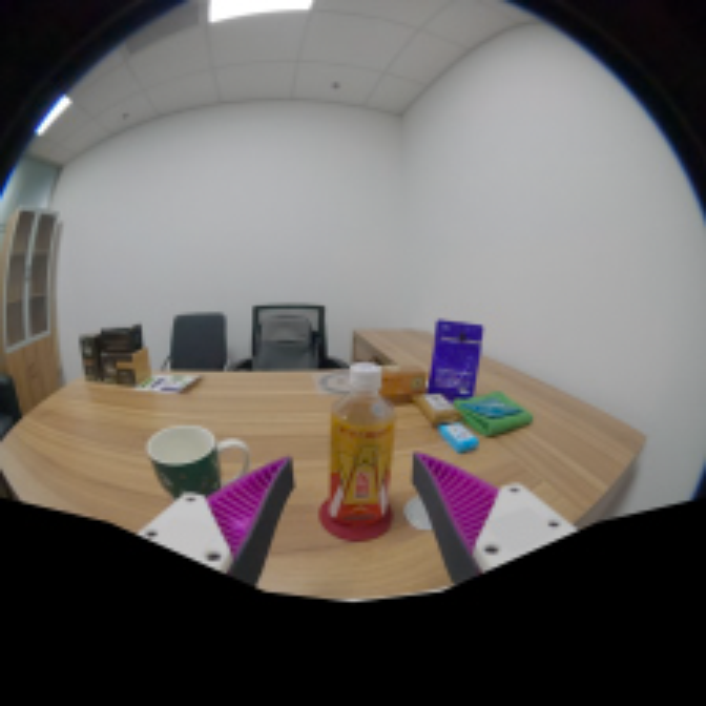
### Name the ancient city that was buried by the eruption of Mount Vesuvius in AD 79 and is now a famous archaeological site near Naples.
Pompeii

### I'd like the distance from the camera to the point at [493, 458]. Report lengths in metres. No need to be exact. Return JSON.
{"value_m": 0.40}

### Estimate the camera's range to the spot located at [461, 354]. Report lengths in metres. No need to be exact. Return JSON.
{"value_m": 0.63}

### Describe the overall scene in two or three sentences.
This is a wide fisheye view of an office with plain white walls, a large desk and office chairs behind it. Various items sit on the desk, including a bottle of a yellow-and-red-labelled drink, a mug, a folded green cloth and several packages. Two gripper fingers with ridged magenta inner parts reach in from the bottom of the view.

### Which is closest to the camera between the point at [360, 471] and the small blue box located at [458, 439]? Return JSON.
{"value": "point at [360, 471]"}

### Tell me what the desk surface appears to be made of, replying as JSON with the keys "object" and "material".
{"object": "desk surface", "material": "wood or wood-look laminate"}

